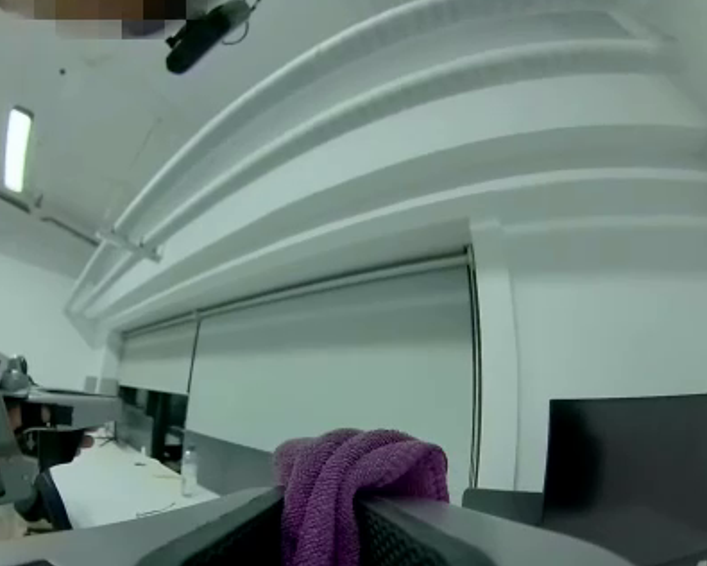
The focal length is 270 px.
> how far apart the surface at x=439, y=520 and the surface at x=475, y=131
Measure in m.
1.065 m
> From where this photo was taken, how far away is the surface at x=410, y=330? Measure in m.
1.017 m
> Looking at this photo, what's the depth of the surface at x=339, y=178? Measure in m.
1.075 m
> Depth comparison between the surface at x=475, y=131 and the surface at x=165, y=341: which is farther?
The surface at x=165, y=341
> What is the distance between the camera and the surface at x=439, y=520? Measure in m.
0.061 m
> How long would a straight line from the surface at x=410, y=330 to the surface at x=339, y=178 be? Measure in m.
0.649 m
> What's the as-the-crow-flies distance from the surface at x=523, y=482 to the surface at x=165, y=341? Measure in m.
2.420 m
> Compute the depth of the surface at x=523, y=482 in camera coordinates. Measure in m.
0.522 m
